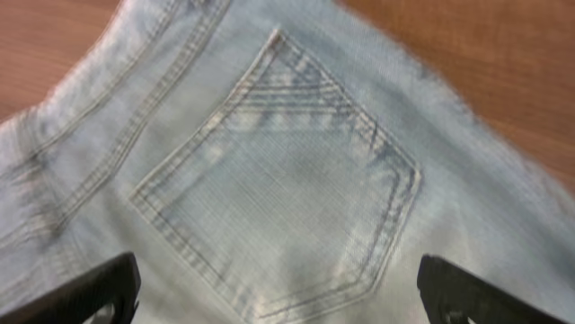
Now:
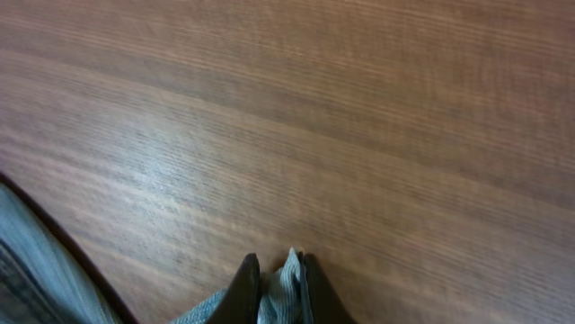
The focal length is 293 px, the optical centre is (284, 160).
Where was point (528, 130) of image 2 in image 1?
[527, 75]
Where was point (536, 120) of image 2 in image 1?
[534, 67]
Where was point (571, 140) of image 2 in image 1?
[558, 83]
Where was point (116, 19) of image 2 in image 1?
out of view
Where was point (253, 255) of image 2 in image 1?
on the gripper
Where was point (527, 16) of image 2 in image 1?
out of view
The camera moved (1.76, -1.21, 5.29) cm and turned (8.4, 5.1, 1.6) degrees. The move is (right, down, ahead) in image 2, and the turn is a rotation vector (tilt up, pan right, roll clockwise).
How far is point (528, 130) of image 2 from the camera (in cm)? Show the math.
Match in image 1: (527, 75)
Lens distortion: small
With the camera's turn undone = (527, 75) rotated by (-8.4, -5.1, -1.6) degrees = (478, 118)
Parallax in x = 478 - 528 = -50 px
Pixels from centre = 478 - 284 = 194 px
Depth = (focal length · move right - pixels from centre · move ahead) / parallax = (293 · 1.76 - 194 · 5.29) / (-50) = (515.68 - 1026.26) / (-50) = -510.58 / (-50) = 10.2 cm
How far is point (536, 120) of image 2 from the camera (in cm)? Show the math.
Match in image 1: (534, 67)
Lens distortion: small
With the camera's turn undone = (534, 67) rotated by (-8.4, -5.1, -1.6) degrees = (483, 111)
Parallax in x = 483 - 536 = -53 px
Pixels from centre = 483 - 284 = 199 px
Depth = (focal length · move right - pixels from centre · move ahead) / parallax = (293 · 1.76 - 199 · 5.29) / (-53) = (515.68 - 1052.71) / (-53) = -537.03 / (-53) = 10.1 cm
